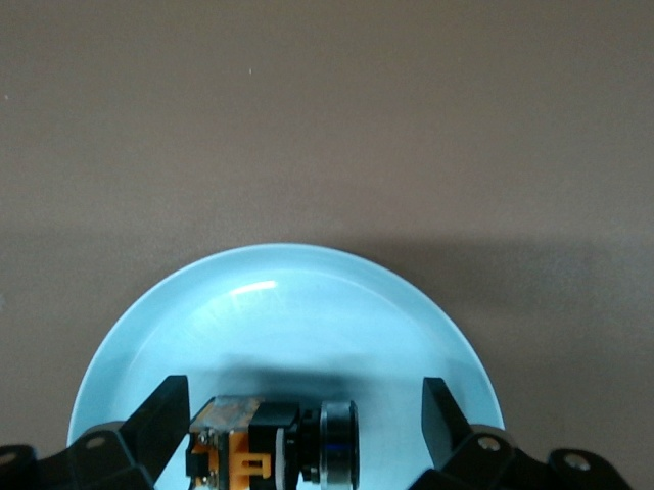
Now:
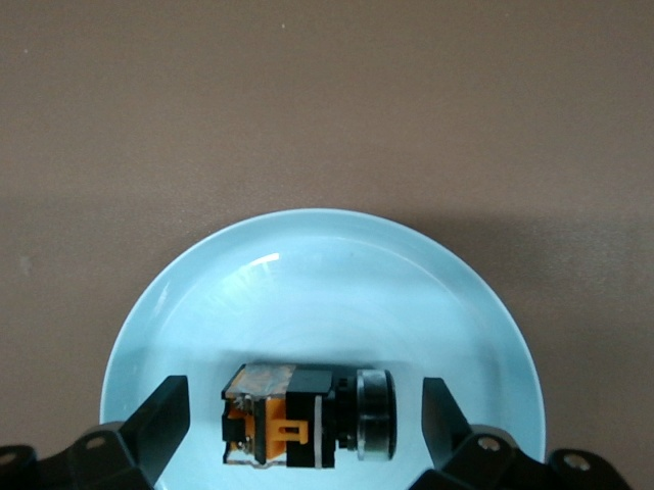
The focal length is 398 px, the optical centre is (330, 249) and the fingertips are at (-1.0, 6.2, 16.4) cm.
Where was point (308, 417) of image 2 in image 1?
[270, 450]
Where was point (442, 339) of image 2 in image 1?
[407, 368]
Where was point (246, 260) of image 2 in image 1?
[216, 294]
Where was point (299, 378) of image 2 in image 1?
[264, 411]
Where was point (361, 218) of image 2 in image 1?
[326, 253]
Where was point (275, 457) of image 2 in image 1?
out of view
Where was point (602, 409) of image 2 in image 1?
[565, 432]
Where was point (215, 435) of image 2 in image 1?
[179, 470]
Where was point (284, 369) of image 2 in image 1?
[252, 401]
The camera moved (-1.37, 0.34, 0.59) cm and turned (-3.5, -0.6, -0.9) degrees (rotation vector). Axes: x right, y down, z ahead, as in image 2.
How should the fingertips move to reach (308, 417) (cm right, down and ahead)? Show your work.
Match in image 1: (270, 450)
Lens distortion: small
With the camera's turn undone = (270, 450) rotated by (3.5, 0.6, 0.9) degrees = (273, 419)
Parallax in x = 273 − 308 = -35 px
Pixels from centre = 273 − 330 = -57 px
Depth = (focal length × move right − pixels from centre × move ahead) / parallax = (398 × (-1.37) − (-57) × 0.59) / (-35) = (-545.26 − (-33.63)) / (-35) = -511.63 / (-35) = 14.6 cm
Right of the camera = (x − centre x) × depth / focal length = (308 − 330) × 14.6 / 398 = -0.8 cm
Down from the camera = (y − centre y) × depth / focal length = (417 − 249) × 14.6 / 398 = 6.2 cm
Offset = (right, down, depth) − fingertips = (-0.8, 6.2, 14.6) − (-1.0, 6.2, 16.4) = (0.2, 0.0, -1.8) cm
Would closing now pinch that exact spot? yes
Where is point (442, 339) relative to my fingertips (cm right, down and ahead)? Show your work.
Match in image 1: (407, 368)
Lens distortion: small
With the camera's turn undone = (407, 368) rotated by (3.5, 0.6, 0.9) degrees = (408, 343)
Parallax in x = 408 − 442 = -34 px
Pixels from centre = 408 − 330 = 78 px
Depth = (focal length × move right − pixels from centre × move ahead) / parallax = (398 × (-1.37) − 78 × 0.59) / (-34) = (-545.26 − 46.02) / (-34) = -591.28 / (-34) = 17.4 cm
Right of the camera = (x − centre x) × depth / focal length = (442 − 330) × 17.4 / 398 = 4.9 cm
Down from the camera = (y − centre y) × depth / focal length = (339 − 249) × 17.4 / 398 = 3.9 cm
Offset = (right, down, depth) − fingertips = (4.9, 3.9, 17.4) − (-1.0, 6.2, 16.4) = (5.9, -2.3, 1.0) cm
Would closing now pinch that exact spot? no
